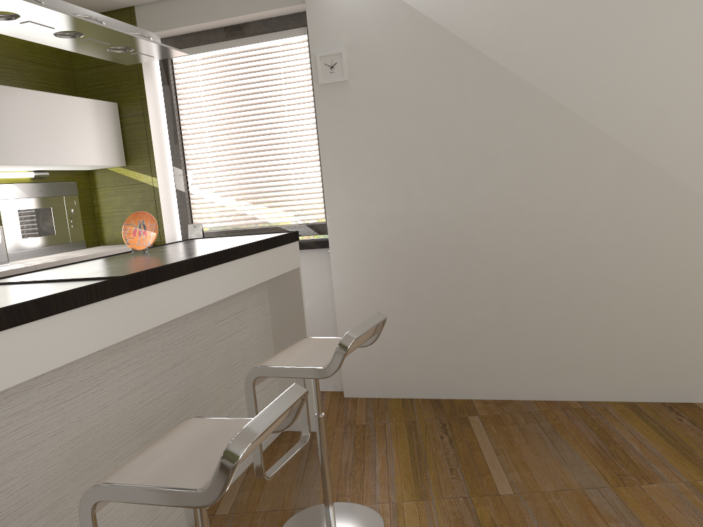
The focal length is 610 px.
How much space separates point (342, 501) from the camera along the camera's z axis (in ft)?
8.64

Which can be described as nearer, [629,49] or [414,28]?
[629,49]

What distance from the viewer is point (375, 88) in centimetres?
358

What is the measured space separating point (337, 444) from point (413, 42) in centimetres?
228

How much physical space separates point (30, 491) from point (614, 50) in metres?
3.24

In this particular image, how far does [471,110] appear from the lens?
344cm

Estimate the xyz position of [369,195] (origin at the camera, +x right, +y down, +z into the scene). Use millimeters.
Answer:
(110, -409, 3685)

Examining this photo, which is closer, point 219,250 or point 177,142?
point 219,250

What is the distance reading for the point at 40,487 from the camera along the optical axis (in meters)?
1.82

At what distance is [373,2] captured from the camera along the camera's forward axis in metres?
3.51

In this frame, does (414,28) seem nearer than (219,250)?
No

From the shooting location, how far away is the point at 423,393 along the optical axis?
12.4 feet

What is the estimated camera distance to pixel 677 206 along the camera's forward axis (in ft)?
10.5

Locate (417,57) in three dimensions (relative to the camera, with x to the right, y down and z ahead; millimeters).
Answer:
(375, -1180, 3481)

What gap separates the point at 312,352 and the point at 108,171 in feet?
9.02

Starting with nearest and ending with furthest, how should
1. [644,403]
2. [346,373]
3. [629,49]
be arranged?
[629,49] < [644,403] < [346,373]

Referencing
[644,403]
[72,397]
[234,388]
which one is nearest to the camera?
[72,397]

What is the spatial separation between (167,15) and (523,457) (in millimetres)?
3455

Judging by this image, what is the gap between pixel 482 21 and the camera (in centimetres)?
335

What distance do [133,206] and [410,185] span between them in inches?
79.4

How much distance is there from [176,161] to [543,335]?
2.74 m

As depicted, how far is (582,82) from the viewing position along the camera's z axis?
3.25m

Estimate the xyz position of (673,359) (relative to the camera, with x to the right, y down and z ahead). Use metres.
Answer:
(1.76, 0.53, 3.33)
